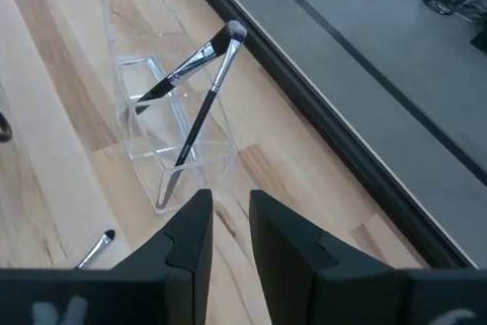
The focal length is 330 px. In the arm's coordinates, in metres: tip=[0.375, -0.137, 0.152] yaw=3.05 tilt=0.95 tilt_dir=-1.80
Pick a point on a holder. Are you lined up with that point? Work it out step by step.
Holder: pixel (150, 46)
Spot straight below the gripper: (171, 289)
Offset right in the picture ≈ -0.036 m
Offset up in the picture ≈ 0.258 m
Picture right, in the arm's axes = (cos(yaw), sin(yaw)) = (cos(3.05), sin(3.05)) = (-0.996, 0.091)
Picture up, in the arm's axes = (-sin(yaw), cos(yaw)) = (-0.091, -0.996)
Move = offset right × picture right + offset up × picture up = -0.036 × (-0.996, 0.091) + 0.258 × (-0.091, -0.996) = (0.012, -0.260) m
Goal = tip + move = (0.375, -0.137) + (0.012, -0.260) = (0.387, -0.397) m
Distance to move = √(0.012² + (-0.260)²) = 0.260 m
Lined up (within 0.02 m)? 0.260 ≥ 0.02, so no
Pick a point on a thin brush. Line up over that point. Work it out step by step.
Thin brush: pixel (240, 31)
Spot straight below the gripper: (171, 289)
Offset right in the picture ≈ 0.029 m
Offset up in the picture ≈ 0.153 m
Picture right, in the arm's axes = (cos(yaw), sin(yaw)) = (cos(3.05), sin(3.05)) = (-0.996, 0.091)
Picture up, in the arm's axes = (-sin(yaw), cos(yaw)) = (-0.091, -0.996)
Move = offset right × picture right + offset up × picture up = 0.029 × (-0.996, 0.091) + 0.153 × (-0.091, -0.996) = (-0.043, -0.150) m
Goal = tip + move = (0.375, -0.137) + (-0.043, -0.150) = (0.332, -0.287) m
Distance to move = √((-0.043)² + (-0.150)²) = 0.156 m
Lined up to begin with (within 0.02 m)? 0.156 ≥ 0.02, so no
